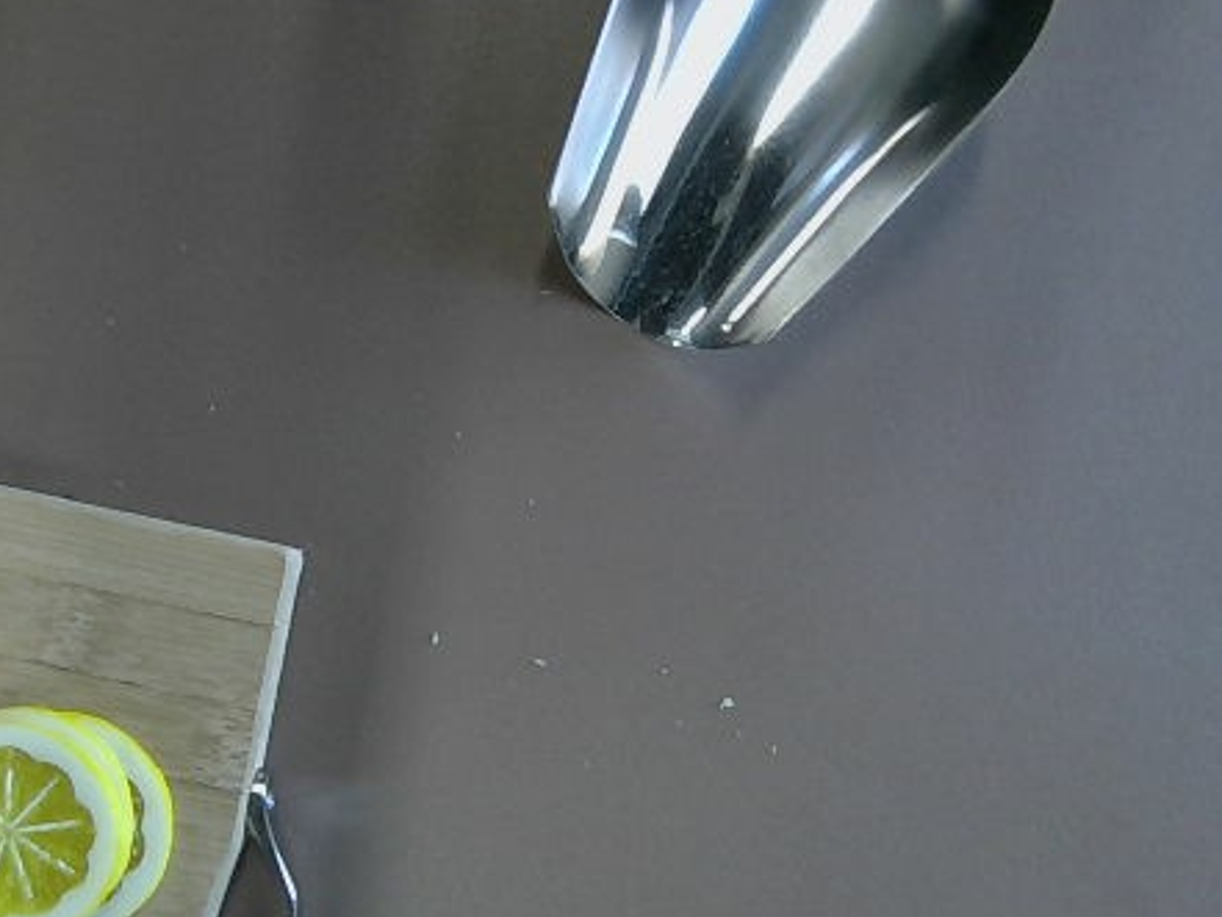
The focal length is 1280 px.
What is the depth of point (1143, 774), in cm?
34.3
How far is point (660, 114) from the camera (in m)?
0.32
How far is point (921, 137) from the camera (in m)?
0.31
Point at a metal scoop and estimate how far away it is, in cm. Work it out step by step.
Position in the image: (810, 103)
Edge pixels: (604, 17), (954, 142)
Size in pixels = √((954 − 604)² + (142 − 17)²) = 372 px
Actual size ≈ 9.0 cm
Distance from the camera = focal length × actual size / size in pixels = 1280 × 9.0 / 372 = 31.0 cm
